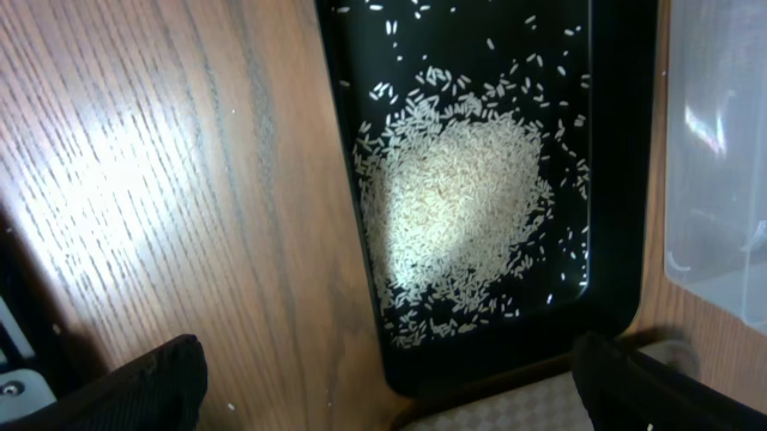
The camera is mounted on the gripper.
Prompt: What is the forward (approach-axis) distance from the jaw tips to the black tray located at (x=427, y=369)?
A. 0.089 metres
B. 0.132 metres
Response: B

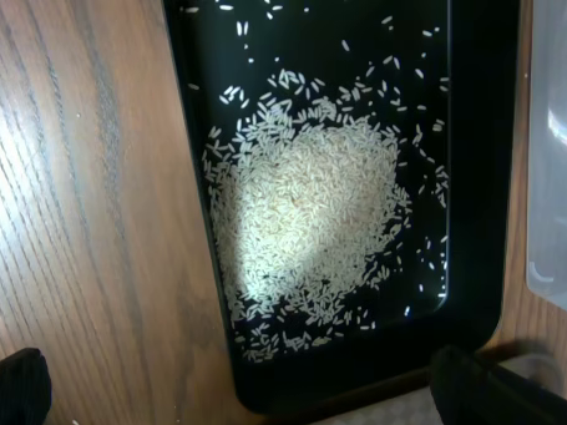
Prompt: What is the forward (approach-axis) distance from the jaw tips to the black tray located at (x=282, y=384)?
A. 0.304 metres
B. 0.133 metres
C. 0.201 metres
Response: B

